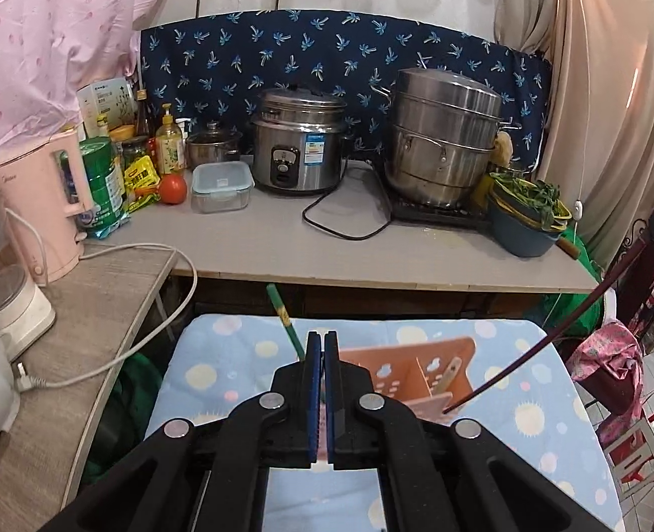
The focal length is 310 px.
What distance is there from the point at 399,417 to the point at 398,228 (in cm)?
66.9

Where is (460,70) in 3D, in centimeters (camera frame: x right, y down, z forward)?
(44.4, -64.2, 80.2)

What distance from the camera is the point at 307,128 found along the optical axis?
0.67 meters

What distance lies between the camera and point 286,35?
740 millimetres

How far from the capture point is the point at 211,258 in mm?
550

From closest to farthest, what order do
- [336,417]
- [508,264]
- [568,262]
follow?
[336,417] < [508,264] < [568,262]

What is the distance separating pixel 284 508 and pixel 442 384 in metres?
0.23

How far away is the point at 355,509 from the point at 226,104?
1.09m

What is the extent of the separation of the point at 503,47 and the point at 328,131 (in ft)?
2.42

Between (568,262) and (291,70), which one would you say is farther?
(291,70)

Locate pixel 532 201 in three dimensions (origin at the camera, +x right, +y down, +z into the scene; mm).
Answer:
(469, -144, 580)

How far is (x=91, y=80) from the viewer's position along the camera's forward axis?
58.3cm

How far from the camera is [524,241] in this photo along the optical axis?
0.64m

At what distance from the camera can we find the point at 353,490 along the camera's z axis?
286mm

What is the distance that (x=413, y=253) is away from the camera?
2.066ft

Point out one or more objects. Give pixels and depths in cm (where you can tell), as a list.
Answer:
- steel steamer pot [445, 144]: 60.0 cm
- wooden shelf [85, 335]: 33.3 cm
- green chopstick [286, 323]: 26.2 cm
- grey counter [372, 255]: 61.0 cm
- pink perforated utensil holder [427, 374]
- pink kettle [45, 204]

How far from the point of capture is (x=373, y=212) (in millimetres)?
759

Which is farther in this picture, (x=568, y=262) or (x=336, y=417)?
(x=568, y=262)
